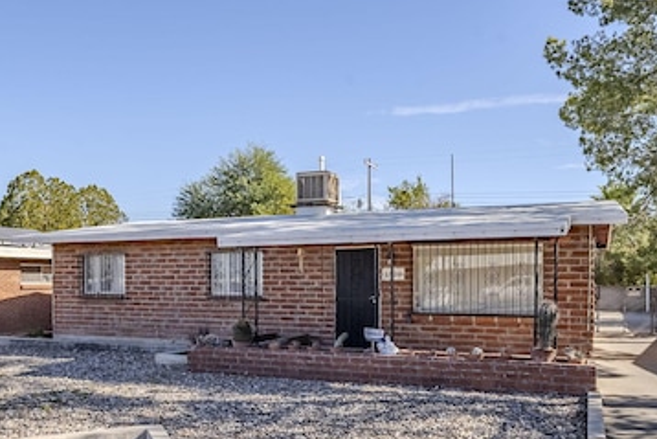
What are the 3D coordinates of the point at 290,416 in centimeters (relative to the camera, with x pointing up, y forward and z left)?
(-220, 688, 42)

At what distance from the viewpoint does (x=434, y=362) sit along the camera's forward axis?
871cm

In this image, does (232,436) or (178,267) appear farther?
(178,267)

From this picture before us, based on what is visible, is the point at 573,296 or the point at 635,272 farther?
the point at 635,272

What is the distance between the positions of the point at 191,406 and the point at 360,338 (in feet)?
14.2

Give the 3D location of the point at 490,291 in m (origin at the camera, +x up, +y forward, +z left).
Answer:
(-1.19, 10.31, -2.66)

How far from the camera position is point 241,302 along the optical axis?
39.5ft

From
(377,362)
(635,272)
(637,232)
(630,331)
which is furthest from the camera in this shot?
(635,272)

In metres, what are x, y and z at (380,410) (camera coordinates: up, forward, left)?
(-2.22, 7.15, -0.60)

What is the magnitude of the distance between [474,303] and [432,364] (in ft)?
6.60

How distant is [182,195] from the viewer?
36618 millimetres

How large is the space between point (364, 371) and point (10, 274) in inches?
512

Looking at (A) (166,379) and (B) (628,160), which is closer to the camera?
(A) (166,379)

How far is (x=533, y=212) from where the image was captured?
1144 centimetres

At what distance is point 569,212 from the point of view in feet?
34.3

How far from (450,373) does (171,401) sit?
149 inches

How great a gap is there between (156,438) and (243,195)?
29.8 meters

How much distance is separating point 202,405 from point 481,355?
13.0 feet

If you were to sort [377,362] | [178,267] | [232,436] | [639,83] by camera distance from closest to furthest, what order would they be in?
[232,436] → [377,362] → [639,83] → [178,267]

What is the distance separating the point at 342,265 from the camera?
36.6 feet

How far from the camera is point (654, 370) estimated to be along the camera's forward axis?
35.9 feet

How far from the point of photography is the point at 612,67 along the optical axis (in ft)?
35.9

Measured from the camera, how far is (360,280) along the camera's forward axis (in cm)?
1106
